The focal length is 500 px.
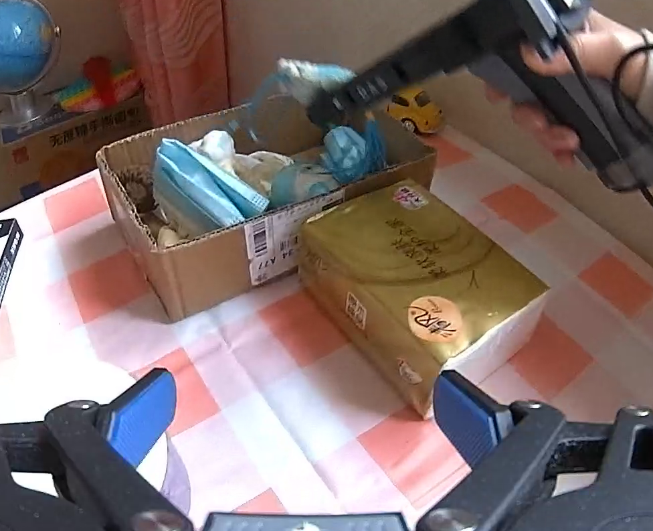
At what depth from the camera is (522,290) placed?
10.90 inches

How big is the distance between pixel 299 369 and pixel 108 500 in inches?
9.65

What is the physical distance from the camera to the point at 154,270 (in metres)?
0.30

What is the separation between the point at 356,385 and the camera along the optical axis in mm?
299

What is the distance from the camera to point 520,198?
44.0cm

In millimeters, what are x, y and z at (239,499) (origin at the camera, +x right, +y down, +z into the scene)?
(-46, 127, 245)

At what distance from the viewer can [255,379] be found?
0.30m

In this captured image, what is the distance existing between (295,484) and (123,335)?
6.19 inches

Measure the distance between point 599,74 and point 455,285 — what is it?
14.1cm

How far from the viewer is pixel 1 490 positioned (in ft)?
0.20

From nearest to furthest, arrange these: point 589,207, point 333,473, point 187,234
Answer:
point 333,473
point 187,234
point 589,207

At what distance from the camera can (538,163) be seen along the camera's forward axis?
1.501 ft

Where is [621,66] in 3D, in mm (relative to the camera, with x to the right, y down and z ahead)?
(146, -96, 199)

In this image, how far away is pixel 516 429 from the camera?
8.5 cm

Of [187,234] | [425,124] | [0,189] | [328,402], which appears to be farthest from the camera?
[0,189]

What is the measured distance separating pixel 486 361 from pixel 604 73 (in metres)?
0.17

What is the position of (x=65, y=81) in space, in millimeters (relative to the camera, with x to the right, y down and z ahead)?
(-648, -461, 1063)

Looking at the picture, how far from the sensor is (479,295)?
27.2 cm

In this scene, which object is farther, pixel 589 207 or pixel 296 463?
pixel 589 207

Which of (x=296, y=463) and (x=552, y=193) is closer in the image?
(x=296, y=463)

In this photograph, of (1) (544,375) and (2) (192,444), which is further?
(1) (544,375)

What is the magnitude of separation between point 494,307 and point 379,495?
0.12 metres

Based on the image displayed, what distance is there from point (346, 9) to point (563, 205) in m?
0.37
